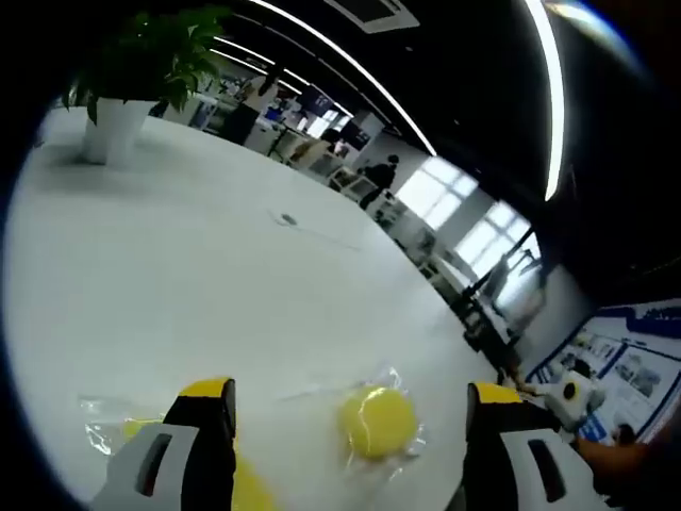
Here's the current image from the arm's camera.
Q: Give me the difference in range between point x=529, y=219 and point x=526, y=339, the first being farther.
A. 0.67m B. 0.48m
A: B. 0.48m
Q: Which has the larger distance to the camera, point x=284, y=200 or the round block located at x=378, y=421?
A. the round block located at x=378, y=421 B. point x=284, y=200
A: B. point x=284, y=200
Q: What margin of depth does point x=376, y=105 have over point x=258, y=303?
A. 8.01m B. 4.14m
A: B. 4.14m
Q: Camera distance of point x=334, y=464?
A. 0.09m B. 0.15m
A: B. 0.15m
Q: Compute the depth of point x=416, y=205 in camera coordinates.
A. 1.22m B. 1.93m C. 4.87m D. 3.07m
A: C. 4.87m
Q: Q: distance between point x=416, y=205 and the round block located at x=378, y=421?
A. 8.79m B. 5.23m C. 3.11m
A: B. 5.23m
